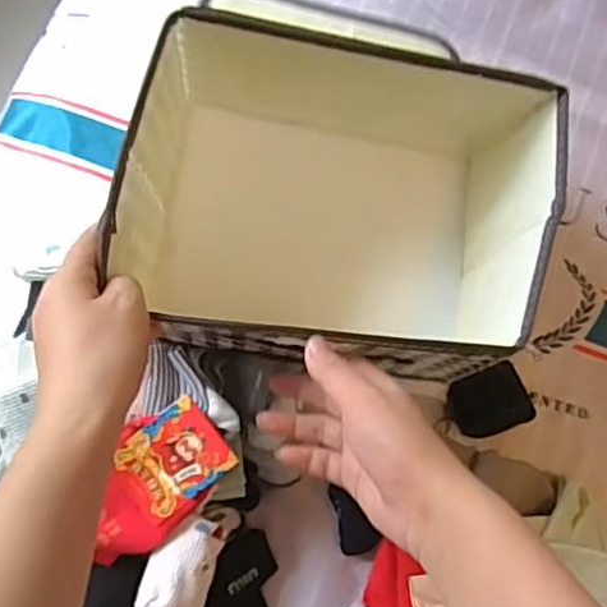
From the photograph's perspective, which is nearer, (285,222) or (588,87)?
(285,222)

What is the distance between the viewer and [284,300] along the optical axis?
0.58 meters

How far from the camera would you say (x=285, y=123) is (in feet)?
1.82

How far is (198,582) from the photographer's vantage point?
1.808 feet

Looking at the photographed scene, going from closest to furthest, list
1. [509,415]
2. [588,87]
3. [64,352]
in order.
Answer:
[64,352] → [509,415] → [588,87]

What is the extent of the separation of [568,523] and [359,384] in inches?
12.34

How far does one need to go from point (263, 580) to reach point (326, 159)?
1.169 ft

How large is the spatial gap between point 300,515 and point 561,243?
0.36 m

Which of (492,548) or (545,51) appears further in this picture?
(545,51)

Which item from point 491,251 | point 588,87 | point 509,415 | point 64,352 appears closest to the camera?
point 64,352

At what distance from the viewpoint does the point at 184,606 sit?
21.48 inches

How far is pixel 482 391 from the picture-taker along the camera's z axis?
2.046 ft

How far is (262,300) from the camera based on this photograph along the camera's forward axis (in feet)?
1.88

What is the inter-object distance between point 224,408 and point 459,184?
0.868 feet

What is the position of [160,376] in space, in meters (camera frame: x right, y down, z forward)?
(-0.111, 0.057, 0.568)

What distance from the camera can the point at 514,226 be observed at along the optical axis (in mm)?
505

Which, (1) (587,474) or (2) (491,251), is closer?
(2) (491,251)

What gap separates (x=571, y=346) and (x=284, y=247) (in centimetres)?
29.8

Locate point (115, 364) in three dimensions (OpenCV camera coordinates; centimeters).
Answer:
(-9.5, 3.1, 37.1)

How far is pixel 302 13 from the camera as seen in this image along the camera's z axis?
2.141ft

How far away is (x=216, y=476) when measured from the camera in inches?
21.64

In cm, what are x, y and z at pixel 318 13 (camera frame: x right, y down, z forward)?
(1.4, -26.8, 66.4)

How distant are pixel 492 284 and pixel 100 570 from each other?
385mm
